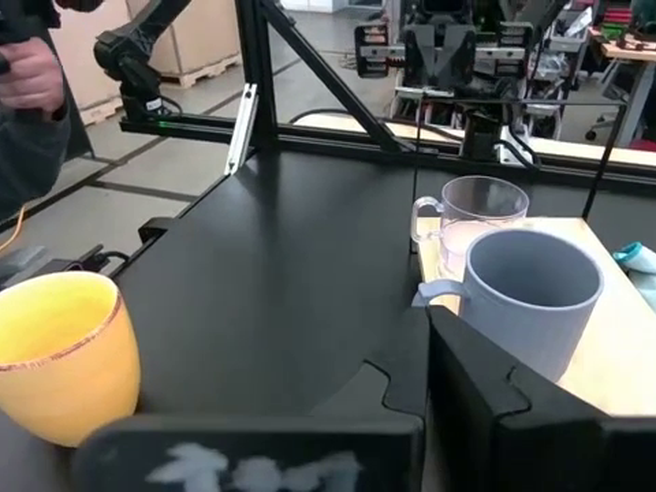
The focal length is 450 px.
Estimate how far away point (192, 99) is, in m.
3.347
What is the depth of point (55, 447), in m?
0.305
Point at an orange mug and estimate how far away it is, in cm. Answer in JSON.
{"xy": [44, 339], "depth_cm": 29.8}
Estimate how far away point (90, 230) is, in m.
1.932
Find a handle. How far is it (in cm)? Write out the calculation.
Location: (442, 287)
Opposite edges: (414, 297), (463, 285)
Size in pixels = √((463 - 414)² + (297 - 285)²) = 50 px
Real size ≈ 3.2 cm
Distance from the camera = focal length × real size / size in pixels = 450 × 3.2 / 50 = 28.8 cm
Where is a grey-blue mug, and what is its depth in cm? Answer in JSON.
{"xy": [533, 282], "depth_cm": 31.8}
